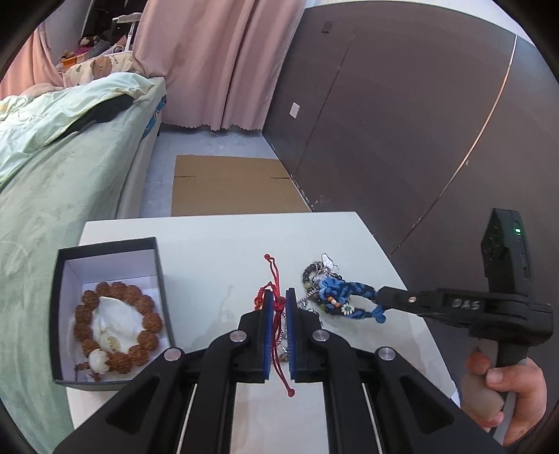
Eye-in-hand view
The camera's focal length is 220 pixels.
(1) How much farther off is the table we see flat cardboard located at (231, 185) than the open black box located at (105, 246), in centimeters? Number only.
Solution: 93.3
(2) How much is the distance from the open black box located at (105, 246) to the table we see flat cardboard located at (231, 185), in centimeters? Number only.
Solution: 98.0
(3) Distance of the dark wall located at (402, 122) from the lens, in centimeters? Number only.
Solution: 56.8
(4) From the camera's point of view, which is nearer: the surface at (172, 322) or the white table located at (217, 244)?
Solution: surface at (172, 322)
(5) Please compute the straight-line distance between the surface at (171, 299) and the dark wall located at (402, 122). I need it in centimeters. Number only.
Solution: 79.6
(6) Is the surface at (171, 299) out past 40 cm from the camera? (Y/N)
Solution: N
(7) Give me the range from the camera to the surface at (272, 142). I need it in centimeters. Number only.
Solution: 147.1
